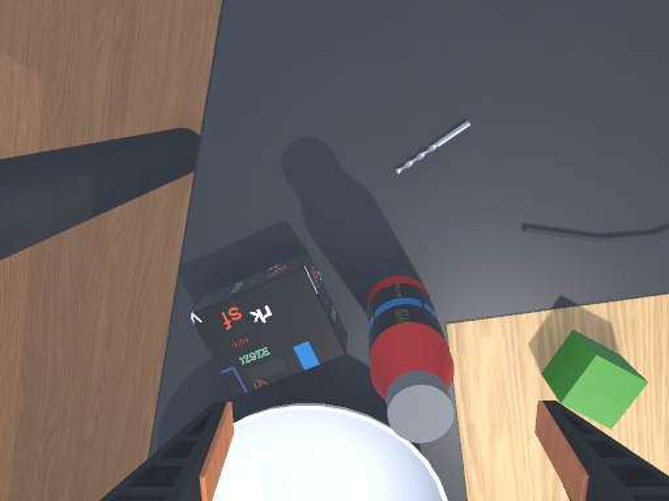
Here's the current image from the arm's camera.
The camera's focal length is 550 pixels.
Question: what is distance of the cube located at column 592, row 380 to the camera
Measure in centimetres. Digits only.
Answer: 34.4

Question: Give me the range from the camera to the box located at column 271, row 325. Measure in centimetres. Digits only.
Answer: 35.0

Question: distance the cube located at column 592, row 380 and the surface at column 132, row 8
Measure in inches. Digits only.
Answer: 40.0

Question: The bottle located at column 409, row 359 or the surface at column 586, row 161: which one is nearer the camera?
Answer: bottle located at column 409, row 359

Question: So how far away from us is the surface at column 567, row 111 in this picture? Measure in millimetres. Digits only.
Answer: 339

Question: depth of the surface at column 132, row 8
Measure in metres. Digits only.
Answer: 1.023

